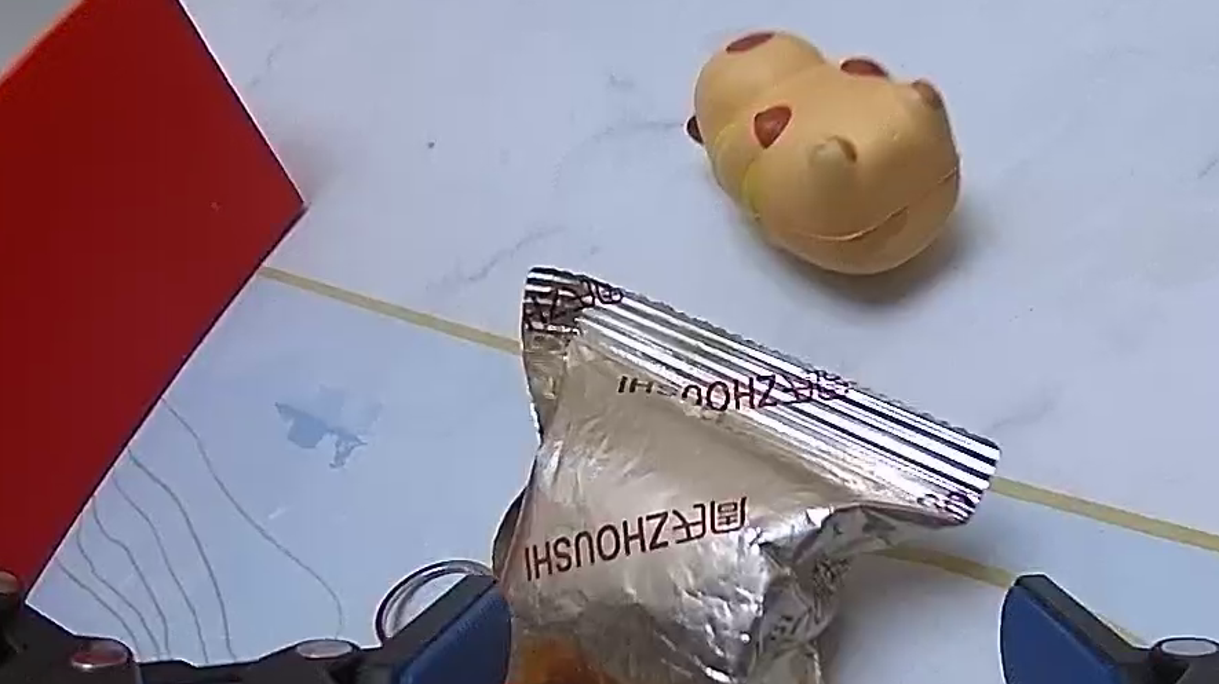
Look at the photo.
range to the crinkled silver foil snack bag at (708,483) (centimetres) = 17.4
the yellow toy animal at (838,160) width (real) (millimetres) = 47
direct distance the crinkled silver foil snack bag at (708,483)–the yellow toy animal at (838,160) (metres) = 0.079
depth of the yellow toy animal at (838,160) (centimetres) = 21.5
